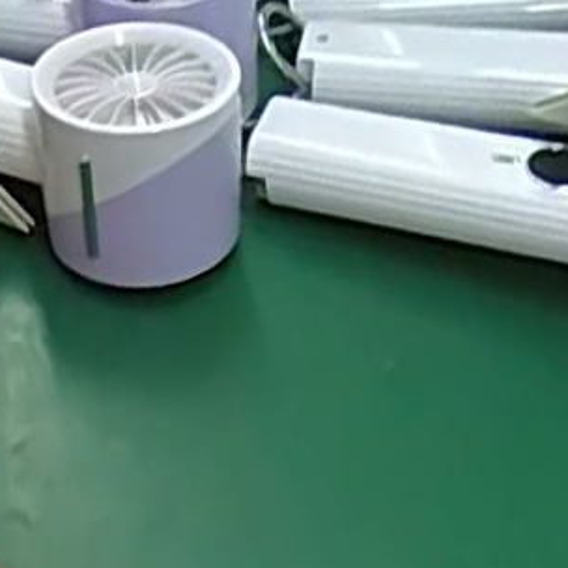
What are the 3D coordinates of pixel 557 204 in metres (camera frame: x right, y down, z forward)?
(0.084, -0.025, 0.389)

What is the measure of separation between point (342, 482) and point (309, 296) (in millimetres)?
68

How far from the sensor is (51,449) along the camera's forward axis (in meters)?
0.351

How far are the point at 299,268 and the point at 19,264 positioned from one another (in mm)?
93

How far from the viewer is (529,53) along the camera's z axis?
17.74 inches

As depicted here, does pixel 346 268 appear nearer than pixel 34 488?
No

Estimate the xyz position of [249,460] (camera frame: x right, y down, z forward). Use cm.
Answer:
(-1.0, 4.9, 34.8)

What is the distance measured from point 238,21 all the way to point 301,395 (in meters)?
0.136

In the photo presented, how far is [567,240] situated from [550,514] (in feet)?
0.287

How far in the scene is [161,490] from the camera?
345 mm

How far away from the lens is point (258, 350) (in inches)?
14.55

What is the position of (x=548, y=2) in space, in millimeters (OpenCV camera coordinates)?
(100, -107, 471)

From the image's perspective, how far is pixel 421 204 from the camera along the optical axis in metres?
0.403

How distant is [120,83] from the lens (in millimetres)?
367

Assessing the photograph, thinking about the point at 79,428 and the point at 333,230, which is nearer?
the point at 79,428

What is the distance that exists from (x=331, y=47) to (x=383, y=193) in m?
0.070

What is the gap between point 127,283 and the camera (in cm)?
38.4

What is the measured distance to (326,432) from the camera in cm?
35.3

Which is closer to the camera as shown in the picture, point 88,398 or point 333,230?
point 88,398

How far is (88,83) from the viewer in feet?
1.207

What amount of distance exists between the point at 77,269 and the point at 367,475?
111 millimetres
